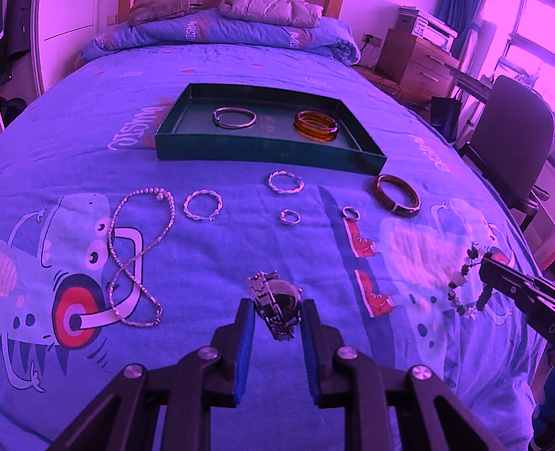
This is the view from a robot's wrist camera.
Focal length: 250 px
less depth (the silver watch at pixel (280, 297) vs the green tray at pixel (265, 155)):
The silver watch
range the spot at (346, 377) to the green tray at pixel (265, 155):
27 centimeters
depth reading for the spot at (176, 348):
16 centimeters
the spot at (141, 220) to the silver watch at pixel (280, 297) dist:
18 centimeters
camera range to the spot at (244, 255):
22 centimeters
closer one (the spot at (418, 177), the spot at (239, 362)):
The spot at (239, 362)
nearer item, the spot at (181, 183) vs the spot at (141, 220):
The spot at (141, 220)
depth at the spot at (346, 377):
7 centimeters
